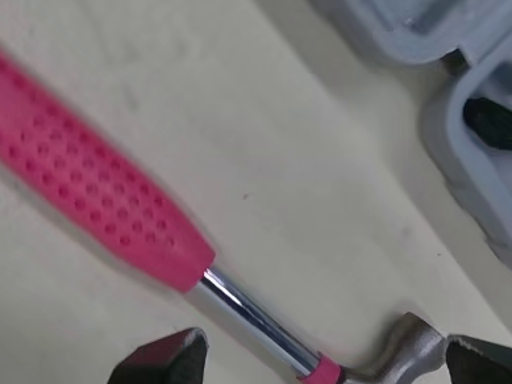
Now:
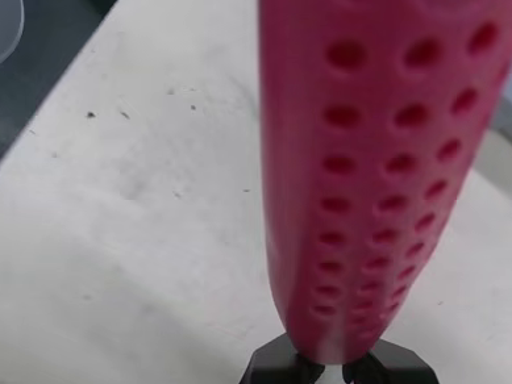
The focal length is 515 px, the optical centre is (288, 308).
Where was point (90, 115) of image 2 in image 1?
out of view
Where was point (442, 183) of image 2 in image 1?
on the gripper
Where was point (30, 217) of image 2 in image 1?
out of view
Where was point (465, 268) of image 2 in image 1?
[273, 162]
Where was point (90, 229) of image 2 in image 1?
out of view
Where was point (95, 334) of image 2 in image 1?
out of view
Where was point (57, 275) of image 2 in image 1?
out of view
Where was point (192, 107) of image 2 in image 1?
out of view
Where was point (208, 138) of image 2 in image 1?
out of view
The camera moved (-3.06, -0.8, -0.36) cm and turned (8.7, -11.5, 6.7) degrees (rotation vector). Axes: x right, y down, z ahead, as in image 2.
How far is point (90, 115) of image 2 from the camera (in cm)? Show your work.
In image 1: out of view, so can't triangulate
Depth by eye ~ 14.3 cm
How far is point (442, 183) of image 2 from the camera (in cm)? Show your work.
In image 1: it moves with the camera, so can't triangulate
Depth by eye ~ 5.0 cm
